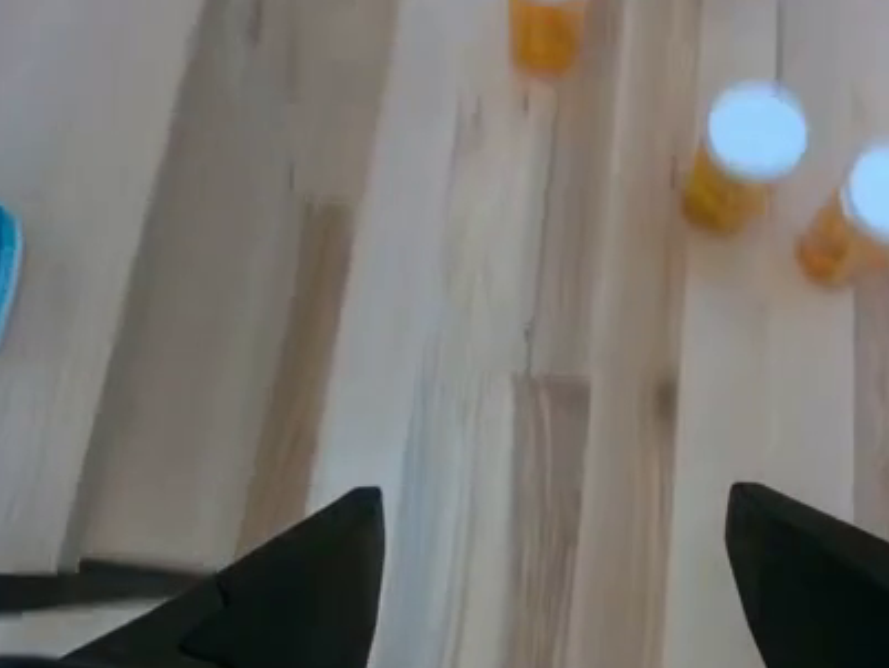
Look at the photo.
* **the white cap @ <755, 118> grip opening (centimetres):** 4
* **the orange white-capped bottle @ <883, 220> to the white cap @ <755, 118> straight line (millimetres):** 72
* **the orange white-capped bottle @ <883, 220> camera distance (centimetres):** 31
